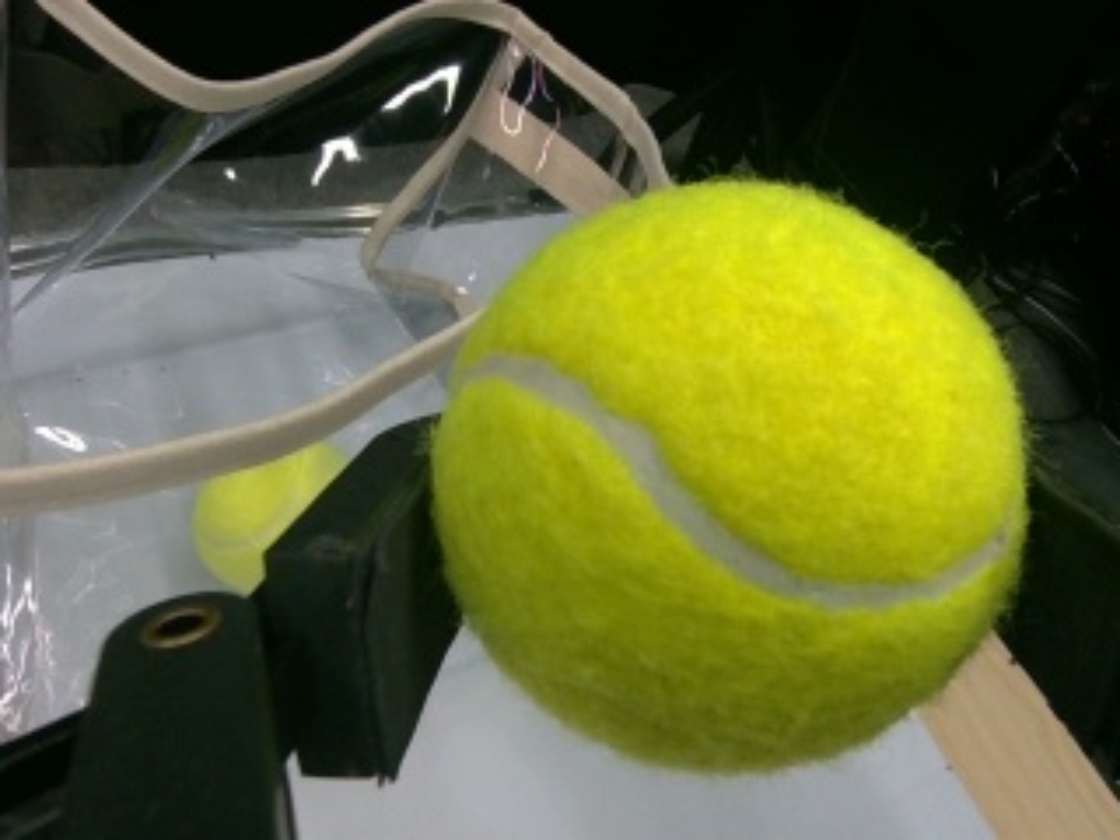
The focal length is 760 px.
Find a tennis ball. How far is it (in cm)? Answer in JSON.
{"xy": [729, 470], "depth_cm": 6.1}
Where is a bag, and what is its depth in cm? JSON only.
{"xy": [222, 253], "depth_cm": 41.2}
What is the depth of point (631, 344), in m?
0.065
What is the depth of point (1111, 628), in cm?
7.2
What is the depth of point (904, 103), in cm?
136.6
